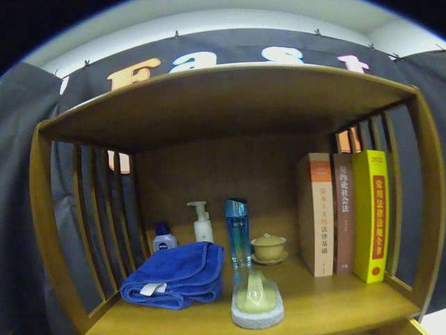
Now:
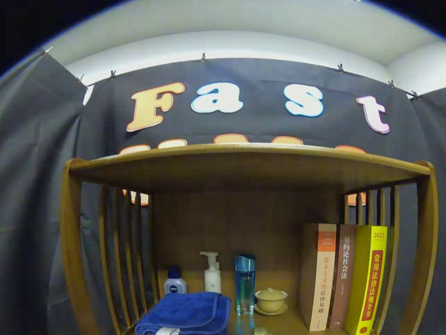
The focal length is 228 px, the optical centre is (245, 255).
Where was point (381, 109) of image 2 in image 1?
[364, 66]
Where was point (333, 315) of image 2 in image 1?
[339, 257]
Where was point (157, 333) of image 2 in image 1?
[142, 290]
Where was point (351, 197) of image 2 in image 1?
[342, 134]
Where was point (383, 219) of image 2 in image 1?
[378, 146]
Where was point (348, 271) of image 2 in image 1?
[349, 203]
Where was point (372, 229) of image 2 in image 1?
[369, 153]
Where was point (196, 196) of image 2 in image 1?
[177, 148]
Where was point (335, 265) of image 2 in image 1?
[333, 197]
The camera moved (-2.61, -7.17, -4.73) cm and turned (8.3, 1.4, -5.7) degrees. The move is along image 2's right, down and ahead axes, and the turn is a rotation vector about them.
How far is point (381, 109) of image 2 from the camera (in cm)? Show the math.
Match in image 1: (364, 66)
Lens distortion: too large to triangulate
Depth ≈ 81.5 cm
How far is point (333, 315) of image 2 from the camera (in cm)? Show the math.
Match in image 1: (339, 257)
Lens distortion: too large to triangulate
Depth ≈ 48.7 cm
